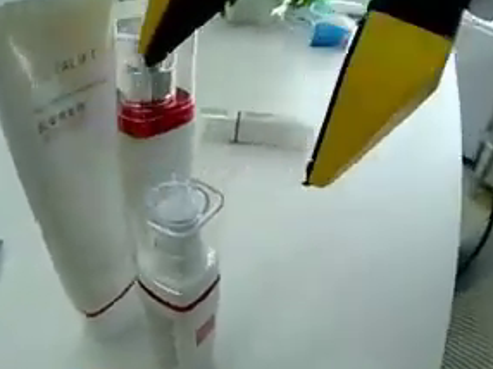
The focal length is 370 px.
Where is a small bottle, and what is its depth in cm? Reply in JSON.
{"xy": [180, 278], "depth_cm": 13.1}
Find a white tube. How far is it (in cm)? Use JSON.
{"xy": [47, 47], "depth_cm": 9.5}
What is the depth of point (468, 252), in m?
0.308
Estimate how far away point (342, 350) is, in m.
0.221
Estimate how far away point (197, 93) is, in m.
0.481
